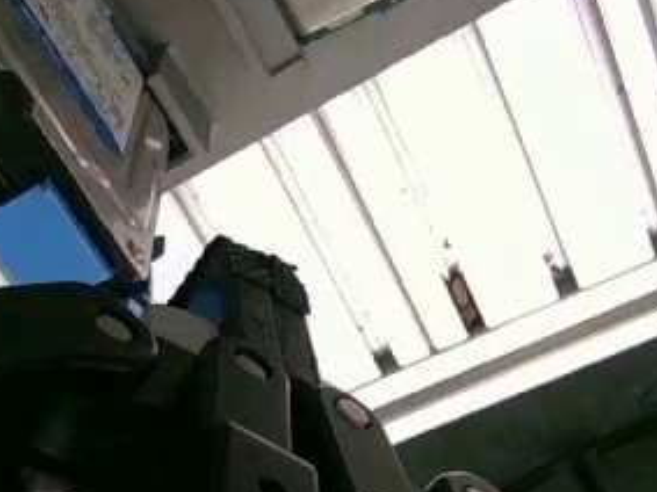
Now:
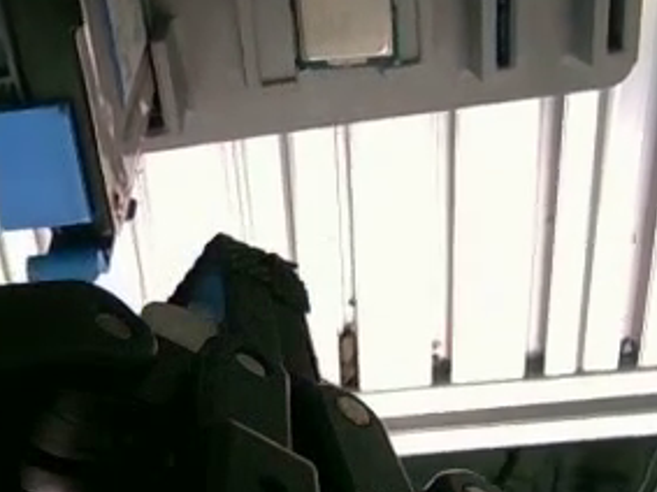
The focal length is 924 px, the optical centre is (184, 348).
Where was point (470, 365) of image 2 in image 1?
[592, 265]
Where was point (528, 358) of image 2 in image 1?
[652, 236]
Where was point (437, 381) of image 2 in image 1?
[564, 293]
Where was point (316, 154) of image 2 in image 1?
[353, 114]
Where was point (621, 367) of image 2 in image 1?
out of view
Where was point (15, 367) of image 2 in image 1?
on the gripper
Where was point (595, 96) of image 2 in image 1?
out of view
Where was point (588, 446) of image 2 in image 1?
out of view
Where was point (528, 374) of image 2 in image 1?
out of view
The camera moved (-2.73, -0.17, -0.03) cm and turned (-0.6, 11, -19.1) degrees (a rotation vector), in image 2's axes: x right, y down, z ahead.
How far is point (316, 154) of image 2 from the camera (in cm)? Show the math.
Same point in image 1: (353, 114)
Lens distortion: small
Corrected for the turn = (353, 114) rotated by (0.6, -11, 19.1) degrees = (244, 147)
Disparity in x = 244 − 316 = -72 px
Pixels from centre = 244 − 184 = 60 px
Depth = (focal length × move right − pixels from centre × move ahead) ÷ disparity = (924 × (-2.73) − 60 × (-0.03)) ÷ (-72) = (-2522.52 − (-1.8)) ÷ (-72) = -2520.72 ÷ (-72) = 35.0 cm
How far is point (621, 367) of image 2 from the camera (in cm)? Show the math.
Same point in image 1: out of view, so can't triangulate
Estimated depth ≈ 39.9 cm
